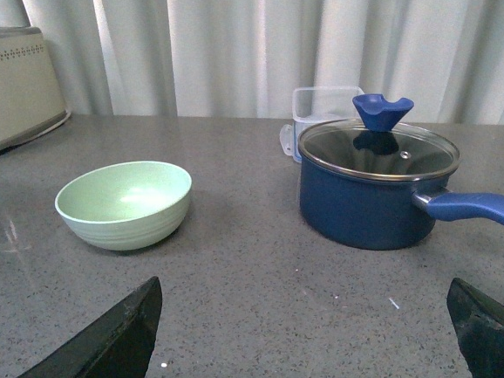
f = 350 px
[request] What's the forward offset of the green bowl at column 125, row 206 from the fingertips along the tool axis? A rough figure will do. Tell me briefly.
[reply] 289mm from the fingertips.
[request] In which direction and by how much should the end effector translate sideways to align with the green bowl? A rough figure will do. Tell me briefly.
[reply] 185mm left, roughly.
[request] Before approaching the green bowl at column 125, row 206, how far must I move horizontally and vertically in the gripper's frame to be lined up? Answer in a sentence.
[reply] Move 185mm left and 139mm down.
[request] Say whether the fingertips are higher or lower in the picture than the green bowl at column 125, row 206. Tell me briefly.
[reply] The fingertips are lower in the picture.
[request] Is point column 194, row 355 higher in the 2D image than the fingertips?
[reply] No.
